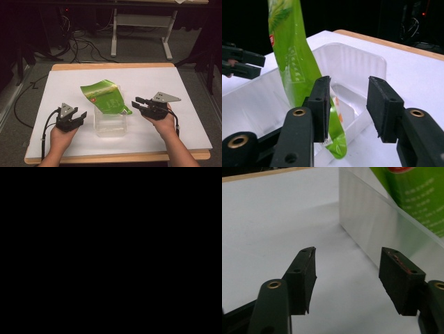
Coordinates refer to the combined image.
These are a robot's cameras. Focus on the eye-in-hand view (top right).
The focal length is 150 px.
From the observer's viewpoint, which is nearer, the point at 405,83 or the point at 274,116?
the point at 274,116

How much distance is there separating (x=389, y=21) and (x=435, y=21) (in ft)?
1.66

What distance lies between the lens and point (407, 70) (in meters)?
0.34

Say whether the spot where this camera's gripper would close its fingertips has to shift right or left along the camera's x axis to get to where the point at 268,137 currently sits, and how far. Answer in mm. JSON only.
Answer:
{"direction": "left", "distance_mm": 40}

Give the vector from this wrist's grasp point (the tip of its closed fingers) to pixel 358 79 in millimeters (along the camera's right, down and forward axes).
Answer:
(37, -14, 175)

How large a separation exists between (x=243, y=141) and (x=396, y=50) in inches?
17.07

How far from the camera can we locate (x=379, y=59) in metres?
0.23

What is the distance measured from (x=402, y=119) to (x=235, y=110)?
22.7cm

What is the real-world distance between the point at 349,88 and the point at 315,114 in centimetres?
24.4

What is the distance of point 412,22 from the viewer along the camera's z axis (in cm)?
161.5

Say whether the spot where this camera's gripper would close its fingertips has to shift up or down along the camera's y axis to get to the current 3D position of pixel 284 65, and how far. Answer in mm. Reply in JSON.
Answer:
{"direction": "up", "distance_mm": 25}

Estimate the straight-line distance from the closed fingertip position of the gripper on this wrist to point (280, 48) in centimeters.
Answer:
8.2

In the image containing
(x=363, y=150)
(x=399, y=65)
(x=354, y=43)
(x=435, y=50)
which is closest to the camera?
(x=363, y=150)

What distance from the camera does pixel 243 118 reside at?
227mm

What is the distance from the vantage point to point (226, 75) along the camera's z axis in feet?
0.78

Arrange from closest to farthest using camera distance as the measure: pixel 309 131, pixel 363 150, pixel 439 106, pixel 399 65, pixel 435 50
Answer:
pixel 309 131 < pixel 363 150 < pixel 439 106 < pixel 399 65 < pixel 435 50

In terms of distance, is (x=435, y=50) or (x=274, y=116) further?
(x=435, y=50)

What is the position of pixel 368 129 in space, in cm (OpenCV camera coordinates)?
(5.6, 7.3, 23.7)

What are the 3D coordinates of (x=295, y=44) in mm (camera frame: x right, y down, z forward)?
(-33, -34, 134)

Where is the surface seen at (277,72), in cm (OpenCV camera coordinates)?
(-8.8, -1.7, 23.9)

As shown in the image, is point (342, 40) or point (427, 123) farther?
point (342, 40)

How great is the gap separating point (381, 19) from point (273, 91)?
132.6 cm

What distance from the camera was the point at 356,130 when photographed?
0.21 m

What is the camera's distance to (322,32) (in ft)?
1.96

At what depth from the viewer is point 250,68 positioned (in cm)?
24.7

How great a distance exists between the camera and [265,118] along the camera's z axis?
0.832ft

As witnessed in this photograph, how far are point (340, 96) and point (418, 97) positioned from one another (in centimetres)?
14.5
